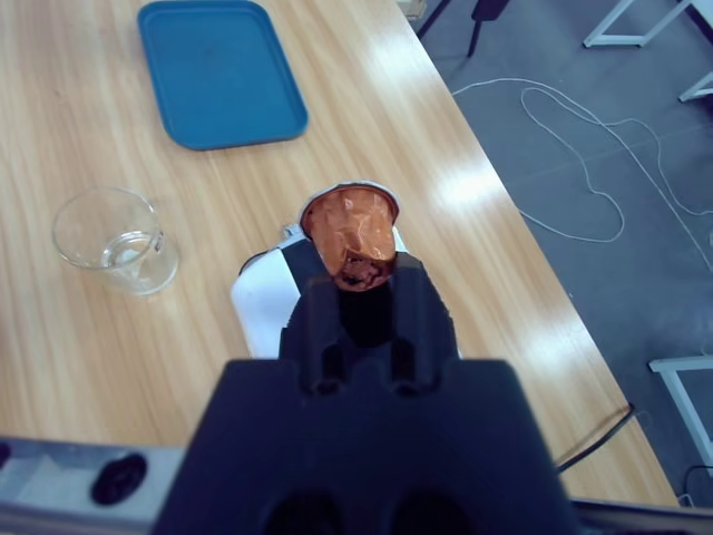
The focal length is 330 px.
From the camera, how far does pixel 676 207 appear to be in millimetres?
1928

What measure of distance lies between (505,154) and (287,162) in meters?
1.543

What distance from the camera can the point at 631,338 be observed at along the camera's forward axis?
1513 mm

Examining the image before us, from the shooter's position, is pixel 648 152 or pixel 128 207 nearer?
pixel 128 207

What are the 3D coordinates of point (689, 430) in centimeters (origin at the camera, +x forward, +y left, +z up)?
(143.8, -145.7, -66.4)

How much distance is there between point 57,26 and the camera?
38.5 cm

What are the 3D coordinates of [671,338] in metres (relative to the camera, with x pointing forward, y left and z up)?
(1.587, -1.492, -0.268)

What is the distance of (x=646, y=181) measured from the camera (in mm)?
1920

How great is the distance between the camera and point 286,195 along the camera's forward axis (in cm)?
40.1

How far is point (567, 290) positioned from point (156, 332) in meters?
1.615

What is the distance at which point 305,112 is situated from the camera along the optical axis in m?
0.433

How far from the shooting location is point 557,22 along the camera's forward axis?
219.5 cm

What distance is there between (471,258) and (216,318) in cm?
32.5

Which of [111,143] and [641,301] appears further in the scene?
[641,301]

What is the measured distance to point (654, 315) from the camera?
5.244 feet

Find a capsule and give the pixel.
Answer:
(353, 233)

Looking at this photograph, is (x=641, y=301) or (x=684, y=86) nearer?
(x=641, y=301)

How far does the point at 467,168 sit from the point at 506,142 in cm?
141.2
